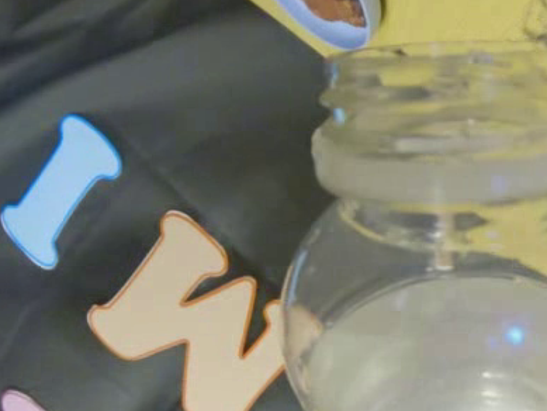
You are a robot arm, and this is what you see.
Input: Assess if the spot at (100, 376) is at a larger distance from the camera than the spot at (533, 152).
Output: Yes.
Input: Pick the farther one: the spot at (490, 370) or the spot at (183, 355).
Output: spot at (183, 355)
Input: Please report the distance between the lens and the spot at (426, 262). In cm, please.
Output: 6.6
